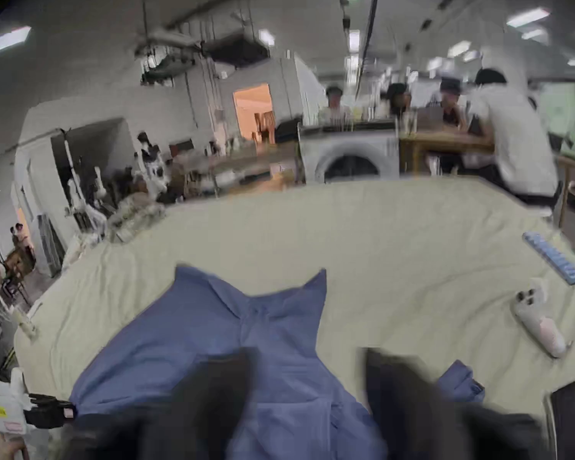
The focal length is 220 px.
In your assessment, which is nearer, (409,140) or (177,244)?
(177,244)

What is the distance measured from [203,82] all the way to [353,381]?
22.766ft

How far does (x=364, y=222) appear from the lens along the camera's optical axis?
527mm

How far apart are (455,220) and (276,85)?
6.41 meters

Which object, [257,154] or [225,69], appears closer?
[257,154]

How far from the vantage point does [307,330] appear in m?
0.27

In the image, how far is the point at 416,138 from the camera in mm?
1030

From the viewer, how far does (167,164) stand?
4749 millimetres

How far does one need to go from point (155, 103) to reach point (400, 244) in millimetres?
6409

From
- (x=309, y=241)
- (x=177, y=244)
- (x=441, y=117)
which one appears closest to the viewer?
(x=309, y=241)

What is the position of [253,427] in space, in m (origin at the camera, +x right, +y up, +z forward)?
(-0.041, -0.201, 0.162)

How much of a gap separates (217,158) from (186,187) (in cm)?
327.2

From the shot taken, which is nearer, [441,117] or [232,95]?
[441,117]

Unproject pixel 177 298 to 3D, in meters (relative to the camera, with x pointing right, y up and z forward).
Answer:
(-0.216, -0.125, 0.376)

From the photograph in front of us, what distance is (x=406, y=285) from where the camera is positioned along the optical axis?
305 millimetres

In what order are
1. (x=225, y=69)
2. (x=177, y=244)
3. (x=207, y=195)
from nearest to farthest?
(x=177, y=244) < (x=207, y=195) < (x=225, y=69)

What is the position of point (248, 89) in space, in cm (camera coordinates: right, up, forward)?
(-121.3, 415.3, 559.6)

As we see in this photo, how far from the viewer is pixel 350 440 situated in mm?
131

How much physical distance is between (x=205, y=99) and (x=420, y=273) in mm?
6689

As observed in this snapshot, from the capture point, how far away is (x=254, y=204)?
2.782 feet

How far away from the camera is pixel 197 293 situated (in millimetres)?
379

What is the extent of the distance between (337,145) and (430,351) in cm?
121.3

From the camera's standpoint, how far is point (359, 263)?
382 mm
